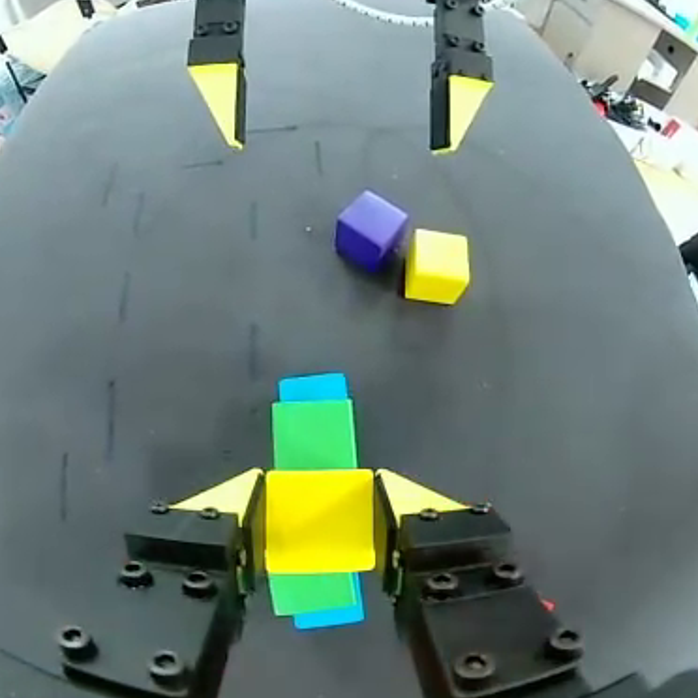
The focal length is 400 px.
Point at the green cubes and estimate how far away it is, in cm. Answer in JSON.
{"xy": [314, 432], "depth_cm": 14.2}
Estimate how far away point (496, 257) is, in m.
0.242
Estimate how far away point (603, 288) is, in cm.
23.6
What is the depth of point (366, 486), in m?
0.107
